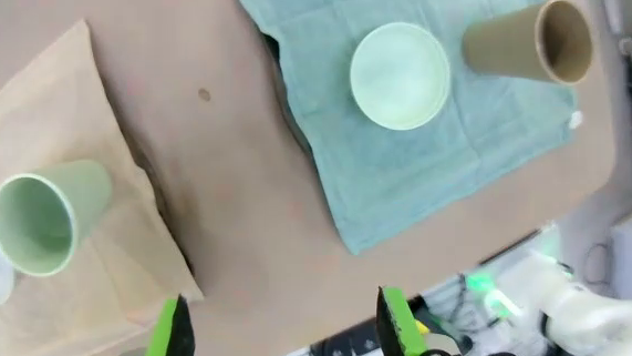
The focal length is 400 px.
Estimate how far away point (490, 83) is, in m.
0.476
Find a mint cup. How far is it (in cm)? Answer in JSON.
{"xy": [41, 222], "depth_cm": 33.1}
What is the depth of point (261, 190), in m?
0.465
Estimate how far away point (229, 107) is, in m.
0.435
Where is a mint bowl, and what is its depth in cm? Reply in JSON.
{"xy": [400, 75], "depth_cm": 40.8}
